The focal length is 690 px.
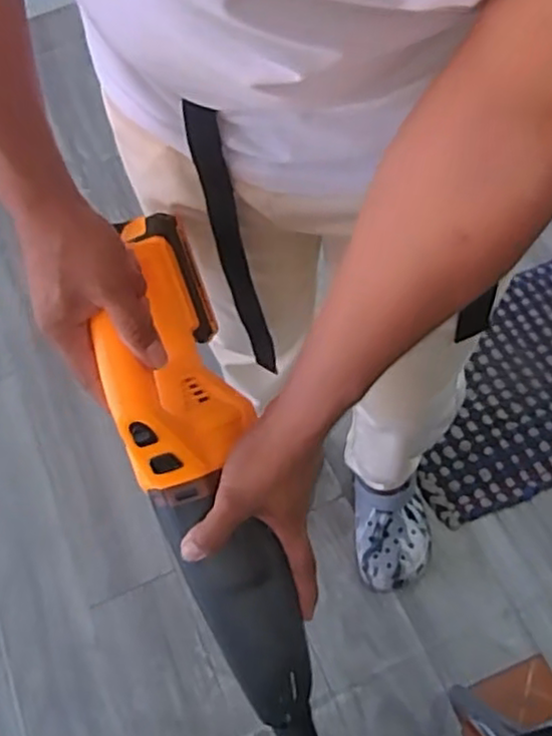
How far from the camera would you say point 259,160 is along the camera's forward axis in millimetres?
486

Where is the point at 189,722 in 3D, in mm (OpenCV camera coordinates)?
(-125, 510, 975)

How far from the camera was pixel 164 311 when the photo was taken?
549 millimetres

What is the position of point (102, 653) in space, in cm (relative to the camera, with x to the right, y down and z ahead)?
(-26.3, 43.3, 102.6)

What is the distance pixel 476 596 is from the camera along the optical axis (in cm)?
106.2

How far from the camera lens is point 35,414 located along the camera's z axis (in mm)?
1257

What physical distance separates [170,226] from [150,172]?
47 mm

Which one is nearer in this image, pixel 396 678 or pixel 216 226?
pixel 216 226

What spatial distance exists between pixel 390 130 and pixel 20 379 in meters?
1.044

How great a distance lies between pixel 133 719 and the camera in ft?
3.217

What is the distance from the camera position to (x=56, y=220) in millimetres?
446

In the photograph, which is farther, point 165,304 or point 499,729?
point 499,729

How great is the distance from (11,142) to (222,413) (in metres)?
0.236

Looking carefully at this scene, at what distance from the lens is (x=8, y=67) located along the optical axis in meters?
0.407

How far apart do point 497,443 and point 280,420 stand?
79.9cm

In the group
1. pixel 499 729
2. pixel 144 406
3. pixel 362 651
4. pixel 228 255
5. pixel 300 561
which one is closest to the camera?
pixel 144 406

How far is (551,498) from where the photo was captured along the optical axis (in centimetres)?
113.1

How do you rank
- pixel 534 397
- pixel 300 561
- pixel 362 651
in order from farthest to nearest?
pixel 534 397 → pixel 362 651 → pixel 300 561

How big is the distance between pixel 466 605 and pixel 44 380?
2.737 feet

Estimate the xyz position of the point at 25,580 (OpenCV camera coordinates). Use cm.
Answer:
(-40.4, 34.2, 109.1)

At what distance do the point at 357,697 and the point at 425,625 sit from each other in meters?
0.147

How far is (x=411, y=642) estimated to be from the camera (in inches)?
40.91

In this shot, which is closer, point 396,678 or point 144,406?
point 144,406
